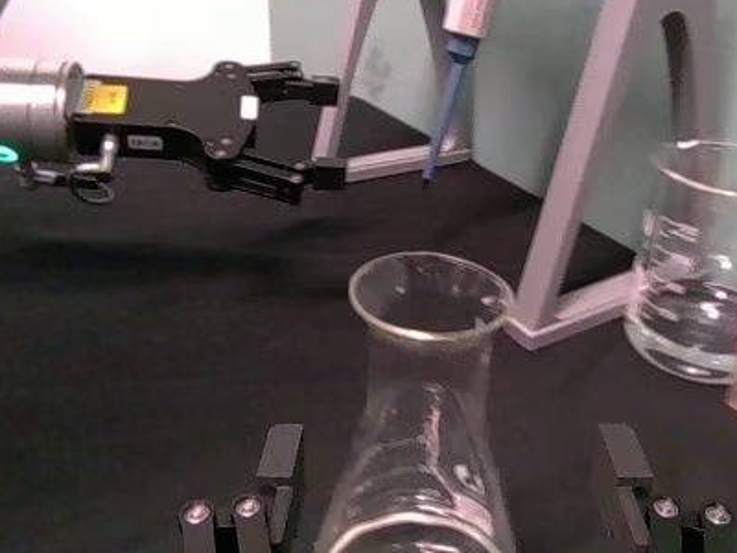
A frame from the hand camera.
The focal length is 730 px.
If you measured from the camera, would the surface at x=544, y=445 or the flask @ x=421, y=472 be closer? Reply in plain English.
The flask @ x=421, y=472 is nearer.

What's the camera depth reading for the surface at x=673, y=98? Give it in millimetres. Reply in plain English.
That's 421 mm.

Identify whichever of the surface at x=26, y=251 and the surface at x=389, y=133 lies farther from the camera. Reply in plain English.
That would be the surface at x=389, y=133.

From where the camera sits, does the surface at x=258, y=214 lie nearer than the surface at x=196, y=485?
Nope

